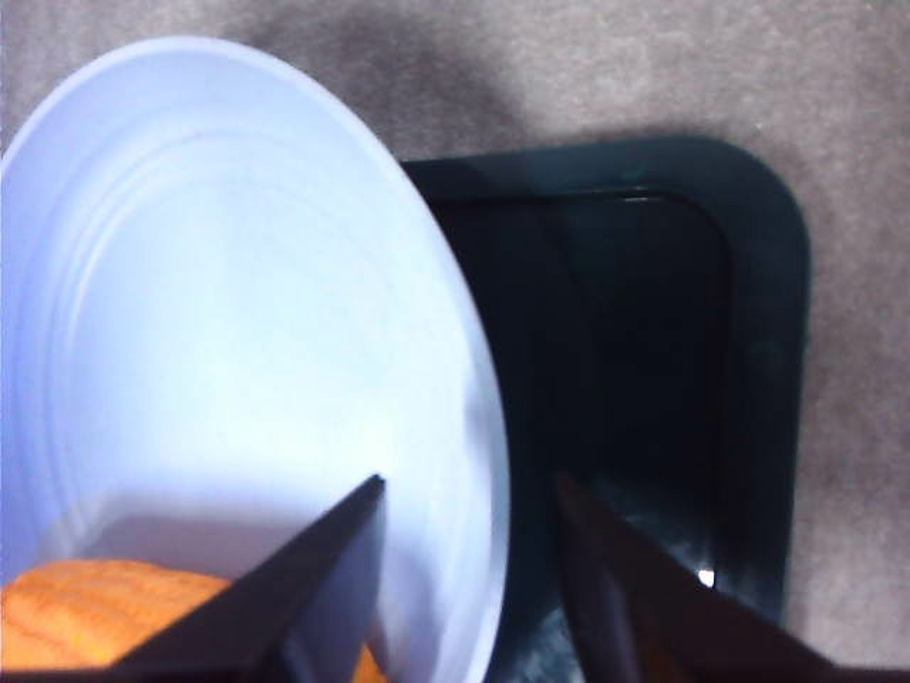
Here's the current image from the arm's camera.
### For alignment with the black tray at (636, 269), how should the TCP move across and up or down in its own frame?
Right by 3.4 cm, up by 3.8 cm.

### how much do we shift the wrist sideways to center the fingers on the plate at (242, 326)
Left by 6.4 cm.

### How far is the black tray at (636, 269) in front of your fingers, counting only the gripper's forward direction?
2.3 cm.

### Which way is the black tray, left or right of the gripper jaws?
Right.

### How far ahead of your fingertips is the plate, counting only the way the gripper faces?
6.7 cm.

